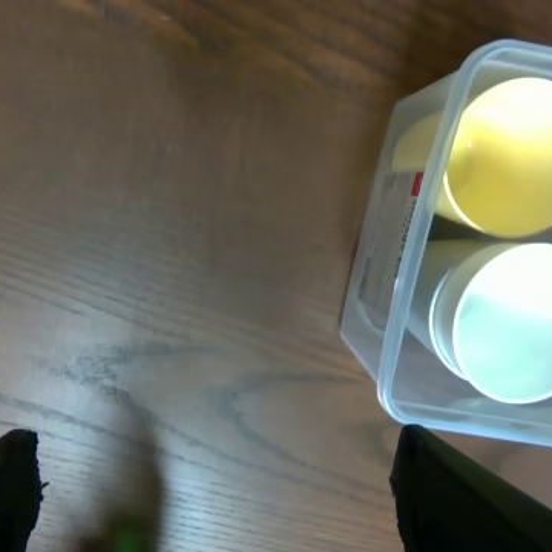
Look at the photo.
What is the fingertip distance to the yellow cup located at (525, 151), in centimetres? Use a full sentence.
From the fingertips, the distance to the yellow cup located at (525, 151) comes to 27.1 cm.
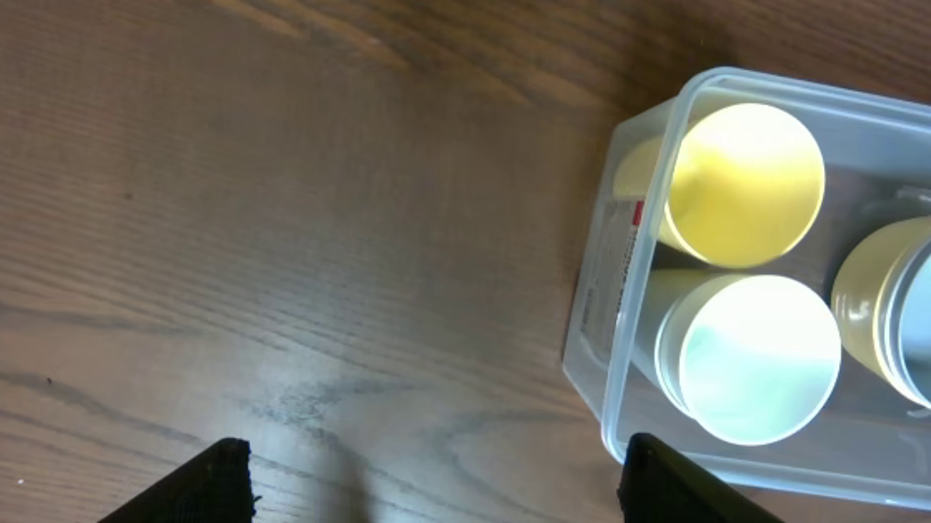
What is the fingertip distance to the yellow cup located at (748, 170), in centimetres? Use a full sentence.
From the fingertips, the distance to the yellow cup located at (748, 170) comes to 26.7 cm.
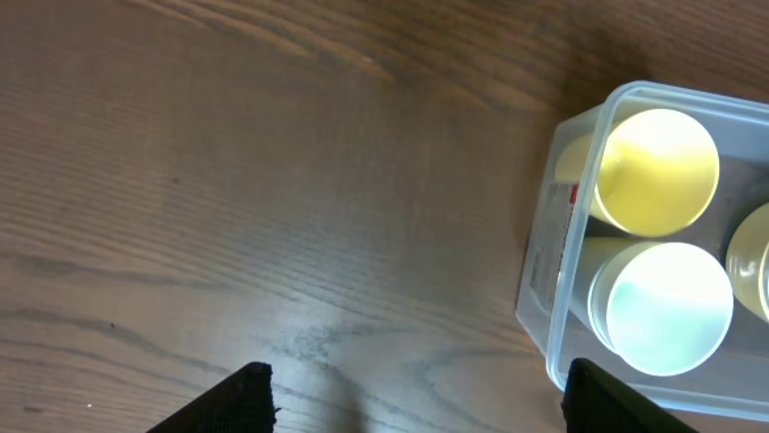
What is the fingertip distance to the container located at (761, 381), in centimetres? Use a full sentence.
From the fingertips, the distance to the container located at (761, 381) comes to 43.2 cm.
